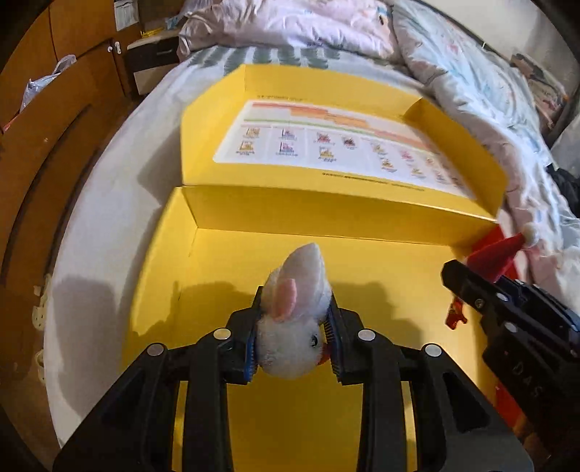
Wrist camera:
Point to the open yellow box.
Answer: x=232, y=254
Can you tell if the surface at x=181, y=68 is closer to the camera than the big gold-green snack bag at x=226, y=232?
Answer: This photo doesn't show any big gold-green snack bag.
